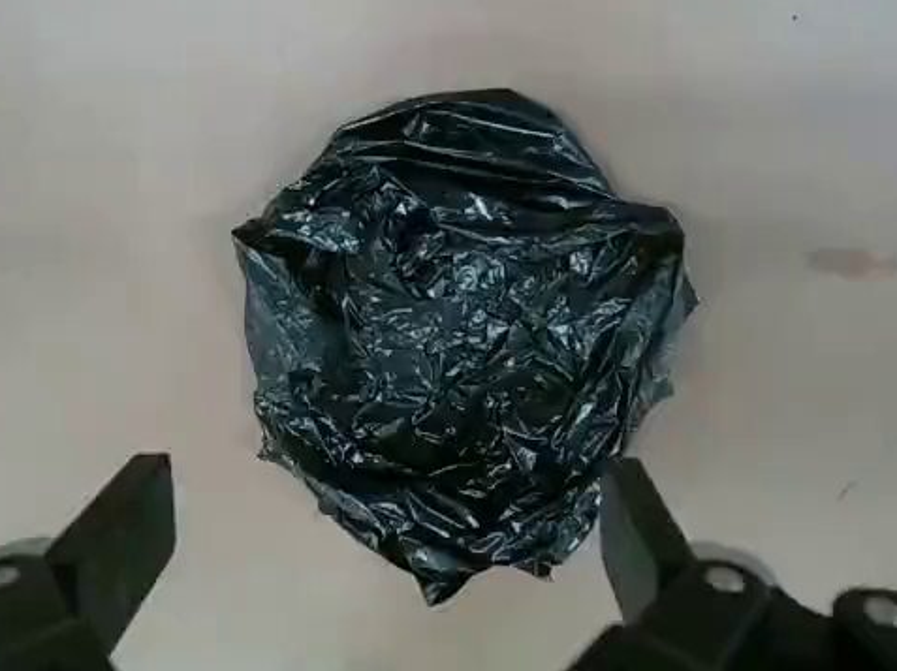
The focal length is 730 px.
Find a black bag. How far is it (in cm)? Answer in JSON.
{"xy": [463, 331], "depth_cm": 57.6}
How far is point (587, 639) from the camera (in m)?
0.657
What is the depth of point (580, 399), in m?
0.582
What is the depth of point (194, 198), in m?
0.564
